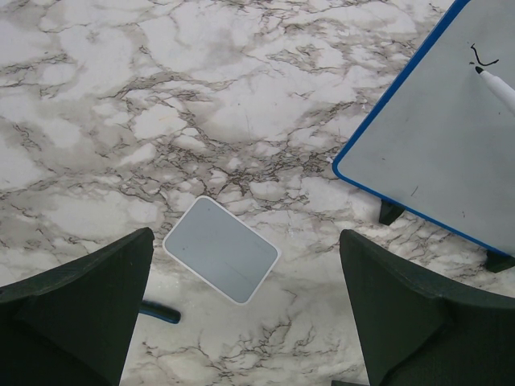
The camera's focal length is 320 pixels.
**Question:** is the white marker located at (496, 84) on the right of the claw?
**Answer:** yes

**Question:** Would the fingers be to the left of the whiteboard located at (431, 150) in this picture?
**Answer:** yes

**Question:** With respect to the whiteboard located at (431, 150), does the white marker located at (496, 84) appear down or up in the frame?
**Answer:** up

